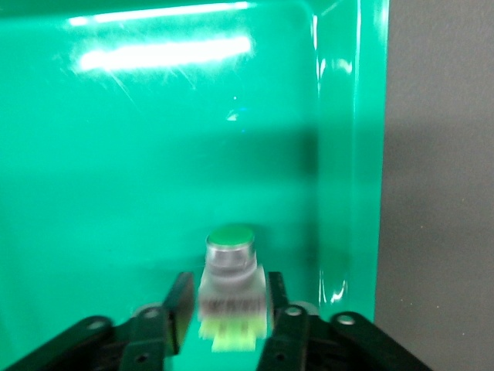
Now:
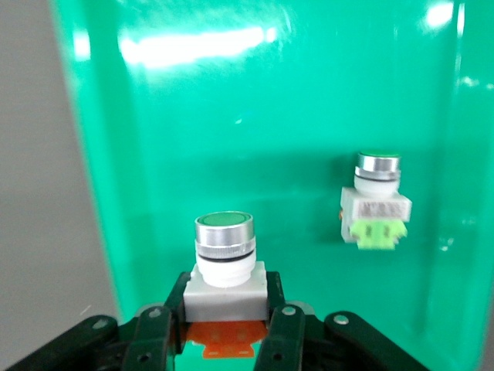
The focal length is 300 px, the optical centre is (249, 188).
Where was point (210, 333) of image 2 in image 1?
moved
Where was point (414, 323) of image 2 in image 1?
out of view
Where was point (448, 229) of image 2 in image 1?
[325, 310]
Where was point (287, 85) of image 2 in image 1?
[120, 151]
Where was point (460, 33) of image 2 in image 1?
[317, 90]
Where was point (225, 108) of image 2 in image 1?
[52, 178]
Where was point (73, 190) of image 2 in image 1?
out of view
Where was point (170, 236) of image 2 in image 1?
[16, 315]
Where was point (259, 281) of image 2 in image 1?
moved
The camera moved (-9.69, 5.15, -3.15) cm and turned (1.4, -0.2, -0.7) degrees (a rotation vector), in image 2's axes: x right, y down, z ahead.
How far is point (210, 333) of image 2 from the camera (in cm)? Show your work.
Same point in image 1: it moved, so can't triangulate
Depth ≈ 13.2 cm
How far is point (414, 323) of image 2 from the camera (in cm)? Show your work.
Same point in image 1: out of view, so can't triangulate
Depth ≈ 24.5 cm
